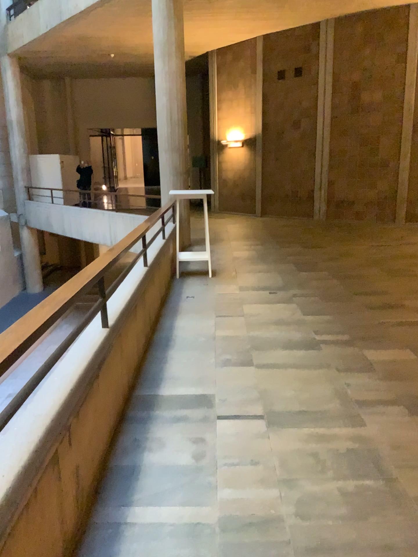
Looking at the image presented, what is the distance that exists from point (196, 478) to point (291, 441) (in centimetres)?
61

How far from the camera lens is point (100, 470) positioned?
93.4 inches

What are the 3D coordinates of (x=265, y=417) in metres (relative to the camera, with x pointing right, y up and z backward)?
(0.36, -0.90, -2.87)

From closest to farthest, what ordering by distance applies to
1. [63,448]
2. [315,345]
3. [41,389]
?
[63,448]
[41,389]
[315,345]

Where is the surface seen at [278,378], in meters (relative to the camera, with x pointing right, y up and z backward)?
(0.51, -0.78, -3.38)

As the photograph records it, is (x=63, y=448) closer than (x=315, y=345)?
Yes

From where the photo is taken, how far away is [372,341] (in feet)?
13.2

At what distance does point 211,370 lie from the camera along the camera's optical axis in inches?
140

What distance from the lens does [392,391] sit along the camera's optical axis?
3150 millimetres

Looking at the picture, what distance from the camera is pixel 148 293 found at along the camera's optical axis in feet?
14.0

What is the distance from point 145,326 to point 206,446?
1.63 m

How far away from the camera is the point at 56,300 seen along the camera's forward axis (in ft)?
6.93

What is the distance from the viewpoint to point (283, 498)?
2.18 m

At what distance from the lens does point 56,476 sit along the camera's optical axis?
69.8 inches

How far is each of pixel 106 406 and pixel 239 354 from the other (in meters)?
1.43

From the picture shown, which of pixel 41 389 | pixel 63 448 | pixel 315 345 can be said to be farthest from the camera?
pixel 315 345

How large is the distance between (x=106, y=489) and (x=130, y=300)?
1.55m

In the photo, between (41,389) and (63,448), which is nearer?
(63,448)

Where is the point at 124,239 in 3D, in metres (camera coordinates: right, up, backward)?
(-0.62, 0.24, -3.43)

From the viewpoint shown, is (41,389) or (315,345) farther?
(315,345)

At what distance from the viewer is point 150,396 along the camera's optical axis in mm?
3182

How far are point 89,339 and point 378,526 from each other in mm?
1692

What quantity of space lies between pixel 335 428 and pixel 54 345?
1697 mm
